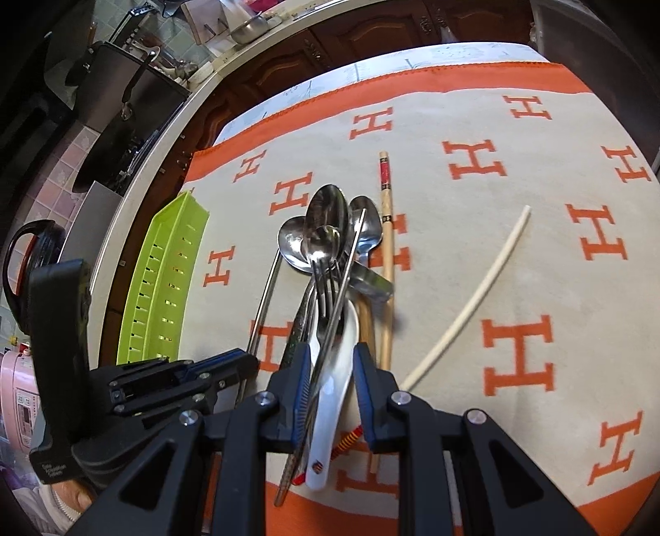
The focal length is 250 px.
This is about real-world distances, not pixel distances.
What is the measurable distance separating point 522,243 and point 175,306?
33.4cm

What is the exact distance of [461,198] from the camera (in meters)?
0.155

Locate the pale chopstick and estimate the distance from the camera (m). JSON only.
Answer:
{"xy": [474, 305], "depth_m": 0.129}

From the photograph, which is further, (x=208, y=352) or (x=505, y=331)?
(x=208, y=352)

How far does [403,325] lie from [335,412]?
0.213 ft

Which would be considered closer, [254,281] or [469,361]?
[469,361]

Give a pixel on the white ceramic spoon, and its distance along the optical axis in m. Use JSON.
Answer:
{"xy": [334, 371], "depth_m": 0.145}

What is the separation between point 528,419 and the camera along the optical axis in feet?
0.299

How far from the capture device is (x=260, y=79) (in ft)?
2.068

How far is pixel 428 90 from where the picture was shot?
0.208m

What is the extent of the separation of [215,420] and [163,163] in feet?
2.000

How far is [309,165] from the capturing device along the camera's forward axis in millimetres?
242

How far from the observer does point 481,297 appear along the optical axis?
5.08 inches

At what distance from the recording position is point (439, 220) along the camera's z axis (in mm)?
158

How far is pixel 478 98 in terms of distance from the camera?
0.573 ft

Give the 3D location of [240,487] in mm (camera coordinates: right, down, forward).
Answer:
(-21, 47, 41)

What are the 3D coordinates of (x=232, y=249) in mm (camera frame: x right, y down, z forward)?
(-105, -36, 253)

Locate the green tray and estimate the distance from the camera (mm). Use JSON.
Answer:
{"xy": [165, 280], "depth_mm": 241}

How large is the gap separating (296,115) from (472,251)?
0.308 m
